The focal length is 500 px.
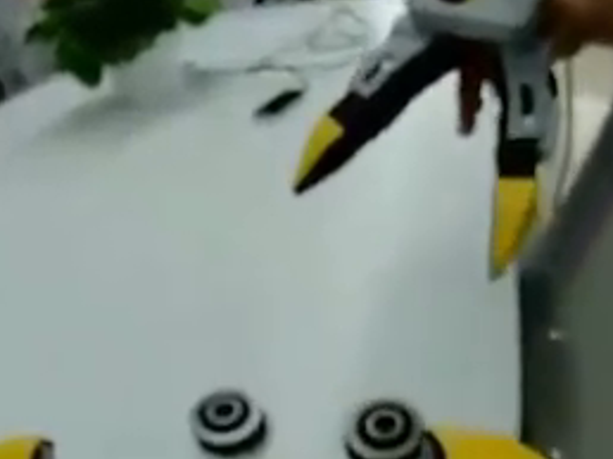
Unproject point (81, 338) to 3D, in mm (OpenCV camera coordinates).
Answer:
(-173, 88, 361)

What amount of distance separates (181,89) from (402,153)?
0.529 m

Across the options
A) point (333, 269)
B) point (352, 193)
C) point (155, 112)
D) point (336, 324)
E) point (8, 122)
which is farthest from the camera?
point (8, 122)

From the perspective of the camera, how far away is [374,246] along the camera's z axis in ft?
1.418

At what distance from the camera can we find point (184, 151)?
0.670 m

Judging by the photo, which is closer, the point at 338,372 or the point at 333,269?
the point at 338,372

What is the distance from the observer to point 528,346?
360 millimetres

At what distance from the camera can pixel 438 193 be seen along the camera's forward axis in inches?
19.44

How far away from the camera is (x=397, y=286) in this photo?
15.11 inches

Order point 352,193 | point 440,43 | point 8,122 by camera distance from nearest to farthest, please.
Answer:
point 440,43
point 352,193
point 8,122

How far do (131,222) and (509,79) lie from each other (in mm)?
401

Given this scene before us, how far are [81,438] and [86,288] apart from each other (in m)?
0.170

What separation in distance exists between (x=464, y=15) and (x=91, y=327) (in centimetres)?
34.5

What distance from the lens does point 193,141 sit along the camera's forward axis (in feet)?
2.271

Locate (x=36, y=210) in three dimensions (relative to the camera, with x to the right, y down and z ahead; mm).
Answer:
(-335, -22, 568)

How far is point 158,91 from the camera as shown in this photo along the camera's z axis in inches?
34.48

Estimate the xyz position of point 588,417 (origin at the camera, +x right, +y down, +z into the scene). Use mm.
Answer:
(180, 116, 266)

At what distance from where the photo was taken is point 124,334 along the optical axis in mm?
363

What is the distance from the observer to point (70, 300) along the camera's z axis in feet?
1.325

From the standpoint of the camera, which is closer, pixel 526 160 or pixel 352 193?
pixel 526 160

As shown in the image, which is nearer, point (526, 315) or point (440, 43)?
point (440, 43)

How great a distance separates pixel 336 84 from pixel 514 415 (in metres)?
0.686

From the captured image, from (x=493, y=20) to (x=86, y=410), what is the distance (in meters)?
0.340
